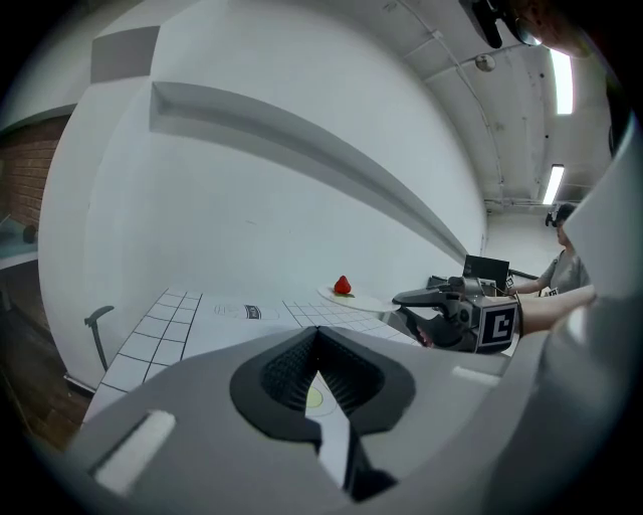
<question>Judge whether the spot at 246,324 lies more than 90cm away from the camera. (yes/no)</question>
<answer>no</answer>
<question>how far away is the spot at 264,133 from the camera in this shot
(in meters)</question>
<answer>0.484m from the camera.</answer>
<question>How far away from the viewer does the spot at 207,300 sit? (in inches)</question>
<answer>Roughly 16.6in.</answer>
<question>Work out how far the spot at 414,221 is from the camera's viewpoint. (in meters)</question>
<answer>Close to 0.990m.</answer>
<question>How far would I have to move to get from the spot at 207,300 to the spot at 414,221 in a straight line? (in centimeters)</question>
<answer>Roughly 125.3cm in a straight line.</answer>
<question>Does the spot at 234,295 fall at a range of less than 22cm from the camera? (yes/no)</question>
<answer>no</answer>
